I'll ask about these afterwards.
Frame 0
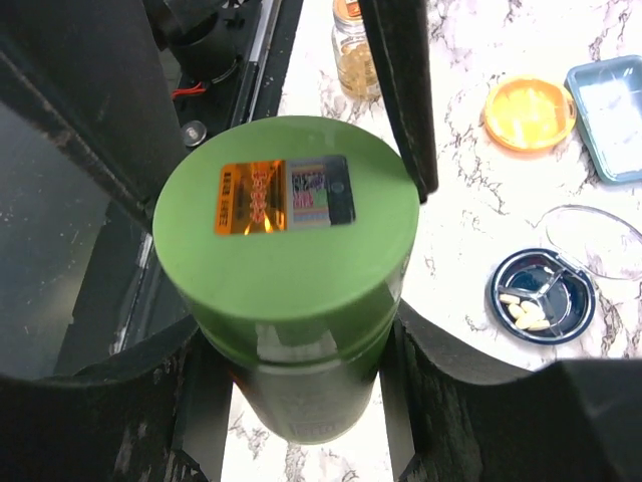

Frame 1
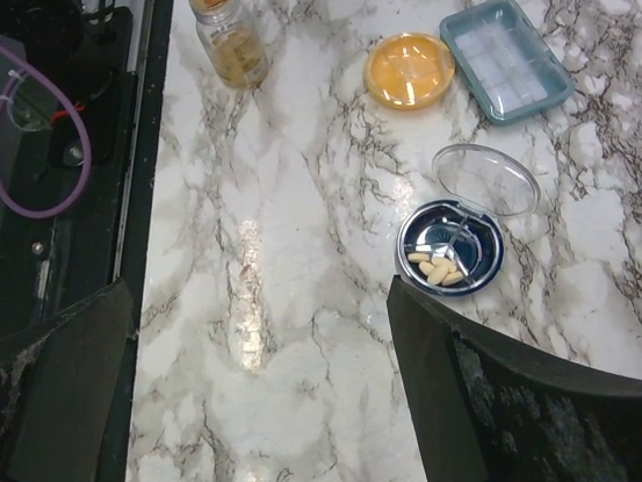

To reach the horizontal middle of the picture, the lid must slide left.
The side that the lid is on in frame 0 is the right.
